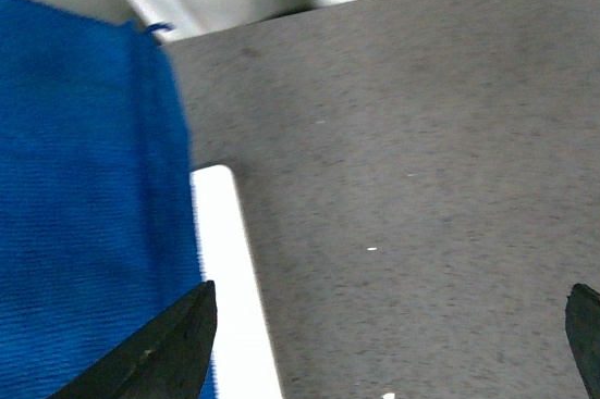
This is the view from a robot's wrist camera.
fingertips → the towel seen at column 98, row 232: 5.5in.
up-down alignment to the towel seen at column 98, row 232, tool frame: 1.2in down.
